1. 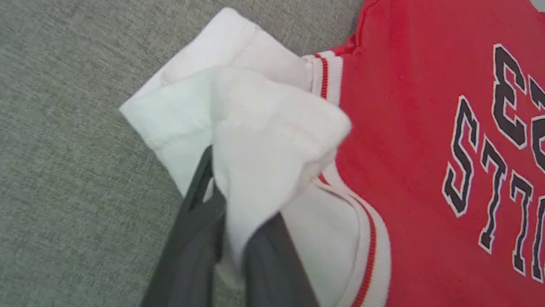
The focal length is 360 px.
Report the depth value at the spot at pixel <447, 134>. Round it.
Roughly 0.21 m.
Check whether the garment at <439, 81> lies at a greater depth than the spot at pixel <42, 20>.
yep
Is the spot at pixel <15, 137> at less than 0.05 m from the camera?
nope
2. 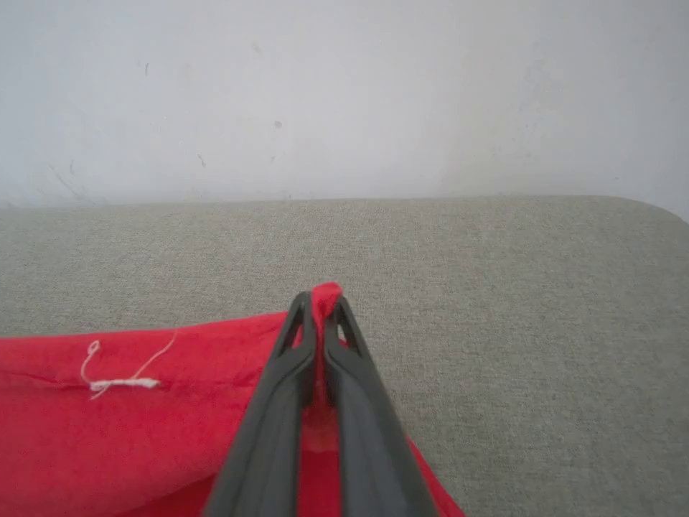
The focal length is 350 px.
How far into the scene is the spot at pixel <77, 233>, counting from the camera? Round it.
0.36 m.
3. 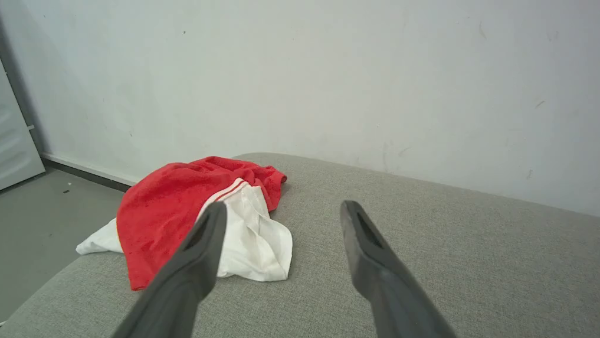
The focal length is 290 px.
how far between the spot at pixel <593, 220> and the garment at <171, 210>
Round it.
About 0.55 m.
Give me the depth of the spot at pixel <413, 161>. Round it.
0.63 m from the camera.
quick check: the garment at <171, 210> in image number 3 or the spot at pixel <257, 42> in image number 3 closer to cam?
The garment at <171, 210> in image number 3.
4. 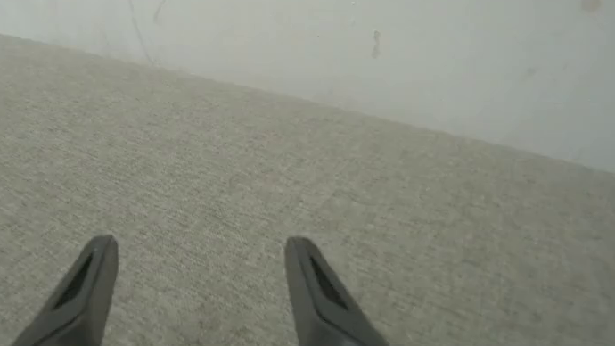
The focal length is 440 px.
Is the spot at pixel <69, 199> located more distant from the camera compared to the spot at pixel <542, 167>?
nope
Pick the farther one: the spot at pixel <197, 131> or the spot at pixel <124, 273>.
Probably the spot at pixel <197, 131>.
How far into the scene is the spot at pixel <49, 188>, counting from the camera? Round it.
Estimated at 0.17 m.
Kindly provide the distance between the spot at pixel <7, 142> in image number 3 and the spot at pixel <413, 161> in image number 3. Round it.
About 1.48 m.
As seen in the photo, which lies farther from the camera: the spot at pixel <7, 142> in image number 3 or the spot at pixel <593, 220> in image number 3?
Farther: the spot at pixel <7, 142> in image number 3
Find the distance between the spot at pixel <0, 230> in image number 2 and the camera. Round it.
Estimated at 0.39 m.
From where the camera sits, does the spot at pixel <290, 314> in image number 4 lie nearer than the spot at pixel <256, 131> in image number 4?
yep
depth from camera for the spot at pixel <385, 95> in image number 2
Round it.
Around 0.42 m.
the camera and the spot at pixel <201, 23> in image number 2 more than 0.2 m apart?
yep
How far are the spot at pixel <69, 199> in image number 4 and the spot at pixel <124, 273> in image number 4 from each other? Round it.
About 0.05 m.
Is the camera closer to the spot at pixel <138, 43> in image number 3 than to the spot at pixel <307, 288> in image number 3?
nope
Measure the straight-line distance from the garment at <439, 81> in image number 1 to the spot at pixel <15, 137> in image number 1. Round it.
Roughly 0.21 m in a straight line.
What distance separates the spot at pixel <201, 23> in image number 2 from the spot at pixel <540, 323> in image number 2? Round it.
~0.44 m
